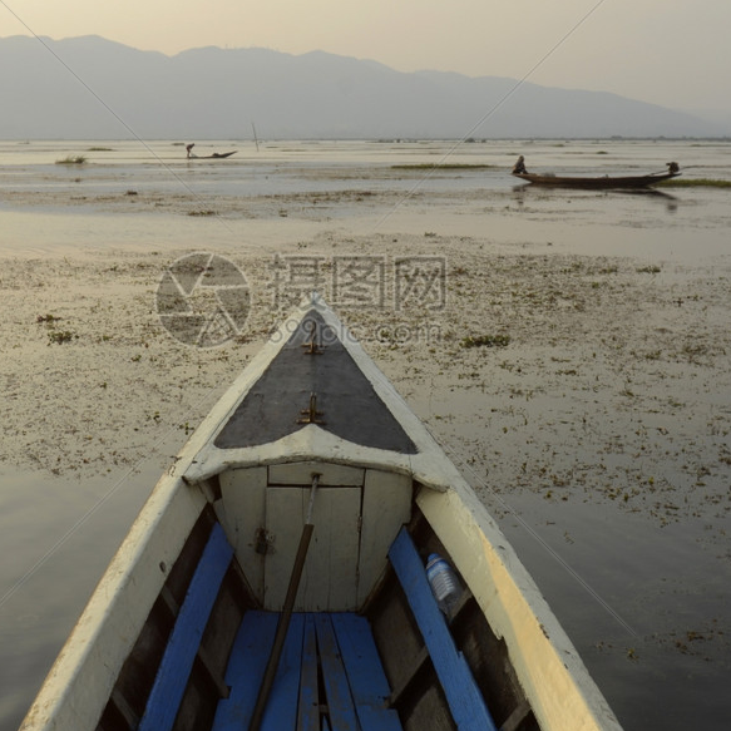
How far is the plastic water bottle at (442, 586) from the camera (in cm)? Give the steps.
Edges: (429, 555), (451, 618)
True size: about 37.3 cm
Size in pixels = sqrt((451 - 429)^2 + (618 - 555)^2) = 67 px
Focal length: about 740 px
Depth = focal length * true size / size in pixels = 740 * 37.3 / 67 = 412.0 cm
